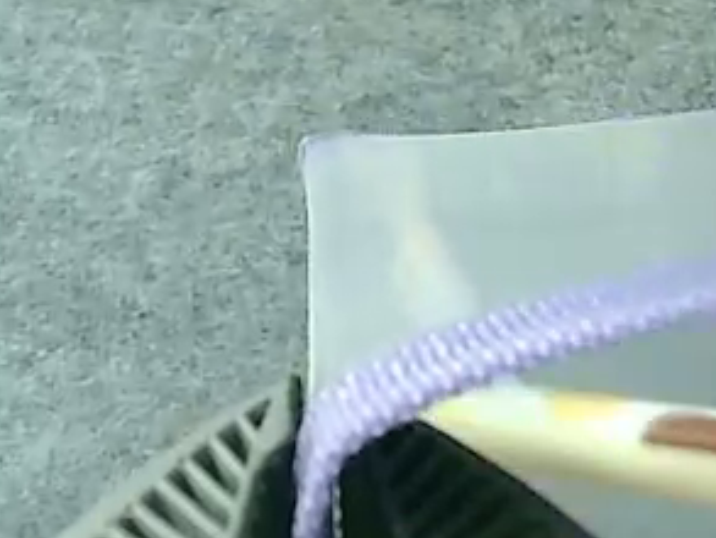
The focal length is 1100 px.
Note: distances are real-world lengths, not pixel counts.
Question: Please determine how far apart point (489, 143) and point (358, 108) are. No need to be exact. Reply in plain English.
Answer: Roughly 0.04 m.

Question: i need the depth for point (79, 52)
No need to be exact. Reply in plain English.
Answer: Around 0.35 m.

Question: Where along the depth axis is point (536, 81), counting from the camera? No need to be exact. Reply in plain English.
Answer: Point (536, 81) sits about 0.32 m away.

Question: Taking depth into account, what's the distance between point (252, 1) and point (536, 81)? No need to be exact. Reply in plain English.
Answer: They're about 0.09 m apart.

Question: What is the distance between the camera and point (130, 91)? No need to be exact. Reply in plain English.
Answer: The camera is 0.34 m from point (130, 91).

